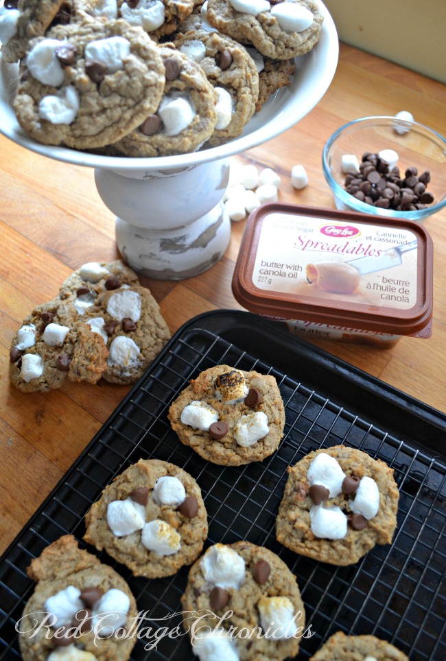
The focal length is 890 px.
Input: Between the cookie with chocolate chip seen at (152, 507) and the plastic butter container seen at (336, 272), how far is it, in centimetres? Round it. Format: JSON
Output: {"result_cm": 18}
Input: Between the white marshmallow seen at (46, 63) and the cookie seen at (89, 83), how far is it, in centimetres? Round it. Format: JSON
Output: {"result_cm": 2}
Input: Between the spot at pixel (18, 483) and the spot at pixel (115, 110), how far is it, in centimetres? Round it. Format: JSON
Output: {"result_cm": 23}
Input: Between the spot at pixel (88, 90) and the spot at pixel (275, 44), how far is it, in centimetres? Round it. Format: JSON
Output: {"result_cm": 11}
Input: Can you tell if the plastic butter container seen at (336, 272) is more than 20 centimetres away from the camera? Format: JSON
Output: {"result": true}
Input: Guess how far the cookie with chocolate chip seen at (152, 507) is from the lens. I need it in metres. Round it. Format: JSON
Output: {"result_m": 0.48}
